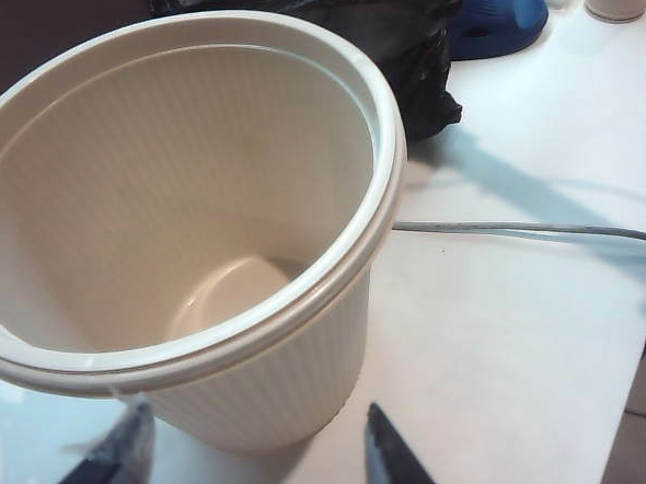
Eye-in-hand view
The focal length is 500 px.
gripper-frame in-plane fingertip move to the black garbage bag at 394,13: right 2.9 in, then up 1.4 in
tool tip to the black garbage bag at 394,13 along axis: 13.6 in
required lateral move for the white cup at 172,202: left
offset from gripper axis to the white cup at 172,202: left 4.1 in, then down 4.2 in
